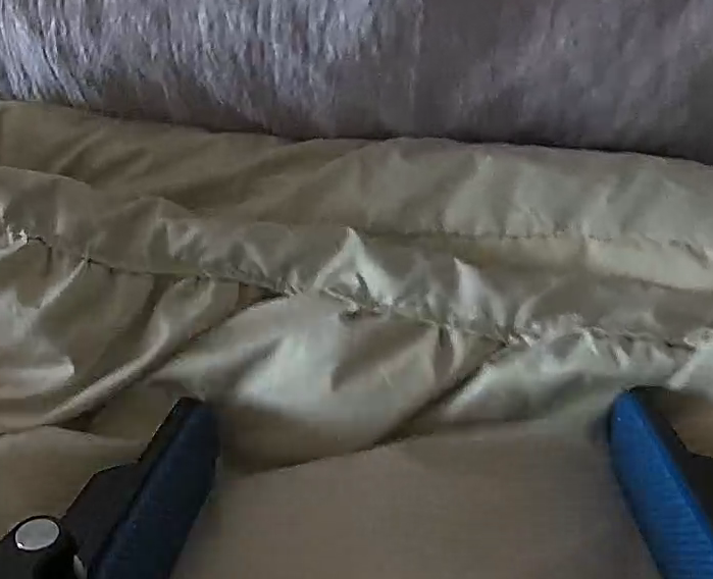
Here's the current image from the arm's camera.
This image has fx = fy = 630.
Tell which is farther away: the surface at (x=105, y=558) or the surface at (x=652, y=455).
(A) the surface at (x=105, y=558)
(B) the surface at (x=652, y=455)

B

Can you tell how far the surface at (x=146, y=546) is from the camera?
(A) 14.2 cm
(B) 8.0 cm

B

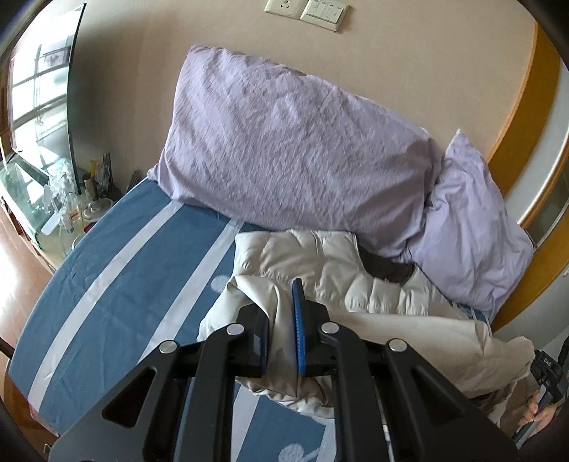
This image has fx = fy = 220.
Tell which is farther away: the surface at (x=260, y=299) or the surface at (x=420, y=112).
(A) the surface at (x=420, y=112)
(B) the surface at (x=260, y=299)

A

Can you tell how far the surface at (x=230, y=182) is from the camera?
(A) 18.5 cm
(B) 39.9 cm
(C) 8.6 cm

B

